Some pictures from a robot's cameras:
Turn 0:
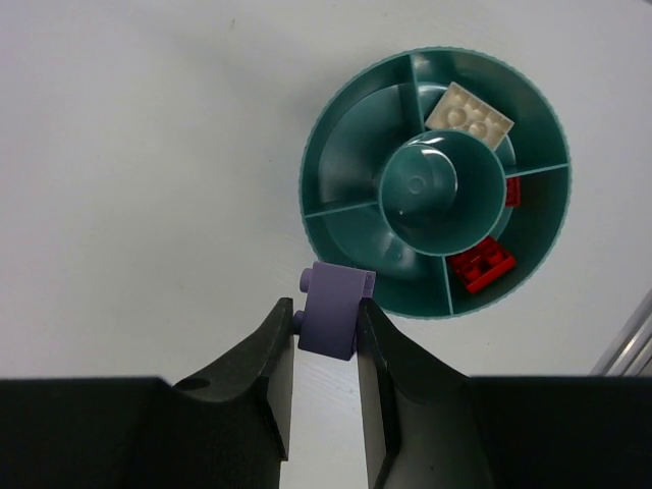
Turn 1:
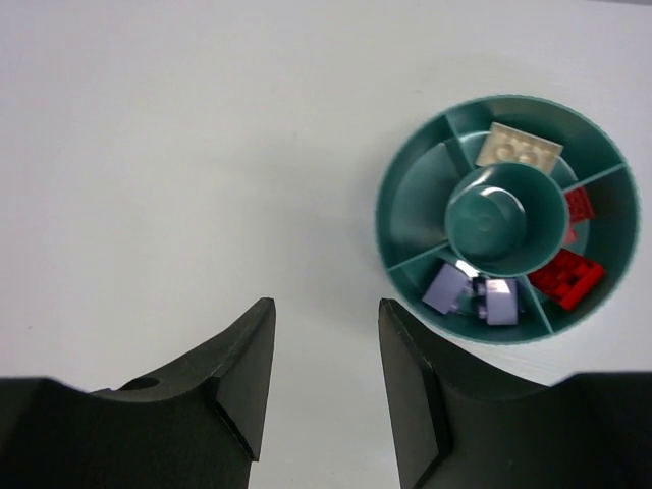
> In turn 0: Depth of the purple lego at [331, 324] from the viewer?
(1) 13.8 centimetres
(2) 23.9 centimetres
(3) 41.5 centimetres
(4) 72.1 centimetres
1
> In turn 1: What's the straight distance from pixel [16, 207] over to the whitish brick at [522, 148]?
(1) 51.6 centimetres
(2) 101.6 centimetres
1
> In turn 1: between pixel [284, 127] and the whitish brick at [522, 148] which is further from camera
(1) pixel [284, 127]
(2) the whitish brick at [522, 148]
1
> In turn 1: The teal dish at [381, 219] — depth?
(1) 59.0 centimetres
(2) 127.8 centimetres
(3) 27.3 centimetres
3
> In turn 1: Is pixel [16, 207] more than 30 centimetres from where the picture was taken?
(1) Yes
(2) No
1
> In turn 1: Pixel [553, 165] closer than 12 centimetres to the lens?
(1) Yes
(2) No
2
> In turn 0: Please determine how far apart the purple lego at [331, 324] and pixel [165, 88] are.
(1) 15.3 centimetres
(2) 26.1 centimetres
2
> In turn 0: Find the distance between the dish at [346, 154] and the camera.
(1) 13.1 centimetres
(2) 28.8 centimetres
2
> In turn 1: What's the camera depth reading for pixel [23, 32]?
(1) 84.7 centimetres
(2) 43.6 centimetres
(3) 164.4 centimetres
2
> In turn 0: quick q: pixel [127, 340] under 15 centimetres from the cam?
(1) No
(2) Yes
1
